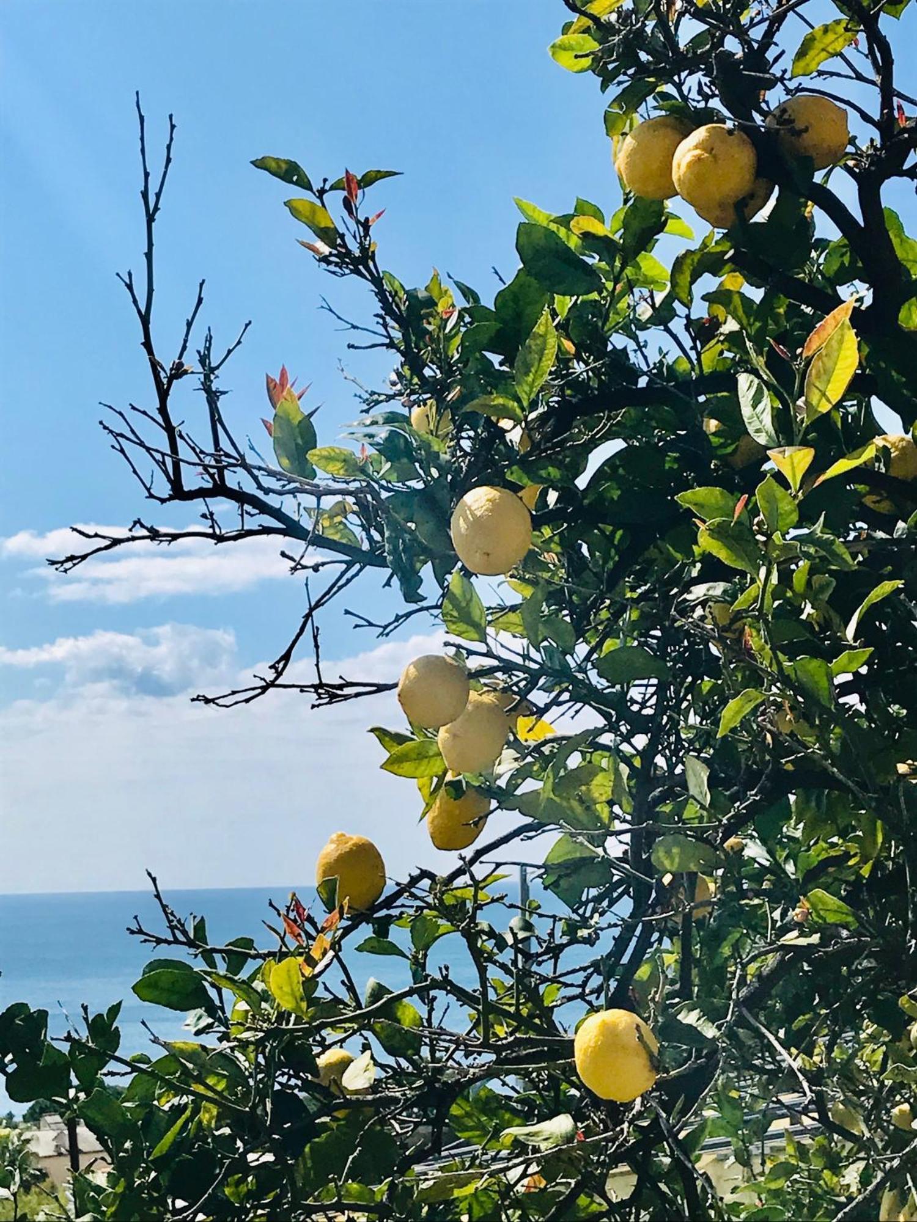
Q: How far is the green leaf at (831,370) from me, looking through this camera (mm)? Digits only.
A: 1301
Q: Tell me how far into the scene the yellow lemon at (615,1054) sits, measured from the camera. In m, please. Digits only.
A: 1.354
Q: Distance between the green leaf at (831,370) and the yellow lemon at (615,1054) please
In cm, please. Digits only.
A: 55.4
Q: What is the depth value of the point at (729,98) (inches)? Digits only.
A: 60.0
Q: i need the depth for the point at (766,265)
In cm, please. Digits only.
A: 151.3
